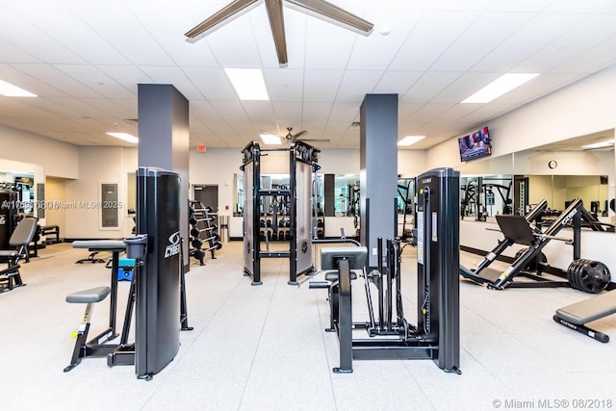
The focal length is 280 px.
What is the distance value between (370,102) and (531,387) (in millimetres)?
4689

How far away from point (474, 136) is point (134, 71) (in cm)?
759

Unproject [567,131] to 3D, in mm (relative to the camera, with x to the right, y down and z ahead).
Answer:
(4557, -1302, 4832)

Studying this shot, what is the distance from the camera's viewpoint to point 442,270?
2201mm

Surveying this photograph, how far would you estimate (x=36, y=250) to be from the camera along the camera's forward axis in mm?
6887

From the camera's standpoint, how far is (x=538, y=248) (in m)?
4.50

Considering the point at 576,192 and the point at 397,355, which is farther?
the point at 576,192

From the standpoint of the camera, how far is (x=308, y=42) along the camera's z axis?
359cm

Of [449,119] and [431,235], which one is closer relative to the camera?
[431,235]

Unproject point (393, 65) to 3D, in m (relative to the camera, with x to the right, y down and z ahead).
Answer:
(1.29, -2.12, 4.18)

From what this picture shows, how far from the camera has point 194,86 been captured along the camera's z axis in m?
4.89

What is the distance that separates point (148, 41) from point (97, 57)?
1002mm

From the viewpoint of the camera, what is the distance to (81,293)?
2.31 m

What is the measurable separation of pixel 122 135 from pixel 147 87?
14.3 feet

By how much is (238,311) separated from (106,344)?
136cm

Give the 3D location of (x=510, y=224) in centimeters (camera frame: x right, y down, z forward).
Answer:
(358, 34, 486)

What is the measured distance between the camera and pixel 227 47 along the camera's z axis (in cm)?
371

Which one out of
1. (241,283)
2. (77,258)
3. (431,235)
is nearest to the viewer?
(431,235)

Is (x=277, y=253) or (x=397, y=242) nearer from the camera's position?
(x=397, y=242)

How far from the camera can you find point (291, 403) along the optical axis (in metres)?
1.86

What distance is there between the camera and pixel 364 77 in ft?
15.0

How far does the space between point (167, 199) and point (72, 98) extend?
205 inches

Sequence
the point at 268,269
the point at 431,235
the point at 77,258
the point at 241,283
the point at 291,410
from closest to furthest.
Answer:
1. the point at 291,410
2. the point at 431,235
3. the point at 241,283
4. the point at 268,269
5. the point at 77,258
